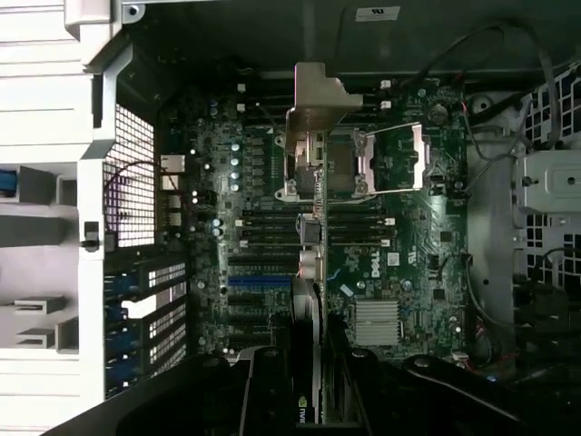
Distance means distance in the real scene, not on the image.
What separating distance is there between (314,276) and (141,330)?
17.4 cm

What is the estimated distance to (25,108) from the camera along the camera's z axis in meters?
0.407

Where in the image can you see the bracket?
(320, 95)

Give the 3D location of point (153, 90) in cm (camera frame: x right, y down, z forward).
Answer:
(-11.4, -11.1, 29.8)

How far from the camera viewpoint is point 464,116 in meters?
0.341

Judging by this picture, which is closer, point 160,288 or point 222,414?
point 222,414

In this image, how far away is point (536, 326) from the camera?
28.7 cm

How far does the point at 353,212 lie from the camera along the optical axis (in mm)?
360

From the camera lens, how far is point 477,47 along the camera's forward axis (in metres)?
0.302

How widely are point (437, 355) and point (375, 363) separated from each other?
11.72 inches

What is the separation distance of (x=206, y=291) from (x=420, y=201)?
0.238 m

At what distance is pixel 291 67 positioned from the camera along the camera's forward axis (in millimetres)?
352

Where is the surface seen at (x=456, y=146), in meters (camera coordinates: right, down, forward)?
(0.168, -0.076, 0.358)

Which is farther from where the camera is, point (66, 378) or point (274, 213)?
point (66, 378)

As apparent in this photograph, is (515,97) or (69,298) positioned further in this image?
(69,298)

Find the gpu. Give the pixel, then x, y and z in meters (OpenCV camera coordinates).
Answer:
(309, 301), at (0.008, 0.032, 0.144)

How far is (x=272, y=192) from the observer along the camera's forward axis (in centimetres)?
36.7

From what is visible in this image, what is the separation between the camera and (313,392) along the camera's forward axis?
0.131 m

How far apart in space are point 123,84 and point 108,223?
0.336 ft
